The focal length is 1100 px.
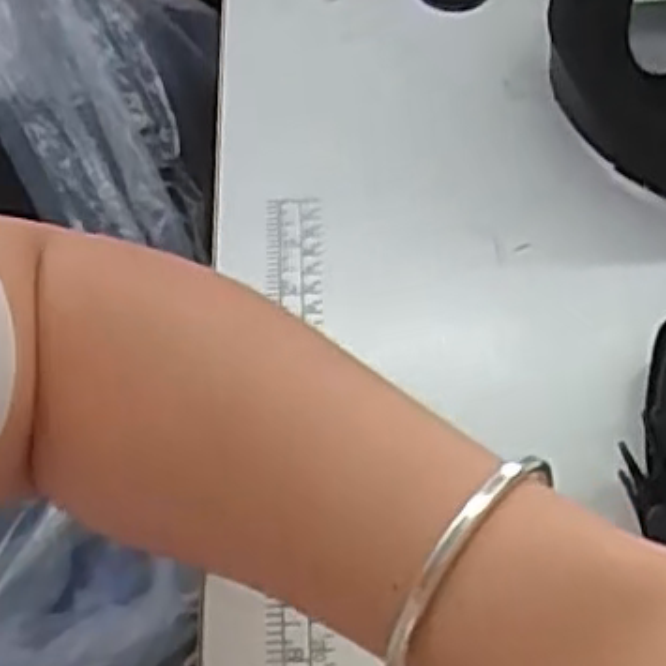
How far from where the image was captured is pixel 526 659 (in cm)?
21.6

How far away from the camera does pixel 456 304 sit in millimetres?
489

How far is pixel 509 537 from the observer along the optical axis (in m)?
0.23

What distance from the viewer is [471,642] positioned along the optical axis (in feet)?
0.73

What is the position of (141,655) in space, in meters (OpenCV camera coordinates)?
(-0.084, 0.142, 0.486)

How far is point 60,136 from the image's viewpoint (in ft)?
1.77

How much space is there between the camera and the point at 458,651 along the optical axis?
0.23 metres

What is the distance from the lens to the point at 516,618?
0.22 m

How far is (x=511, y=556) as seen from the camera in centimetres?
22.4

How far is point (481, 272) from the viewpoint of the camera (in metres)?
0.47

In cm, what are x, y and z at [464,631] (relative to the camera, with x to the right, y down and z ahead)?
(2.7, 6.0, 22.4)

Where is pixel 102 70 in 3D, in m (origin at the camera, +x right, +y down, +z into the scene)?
(-0.121, -0.138, 0.575)
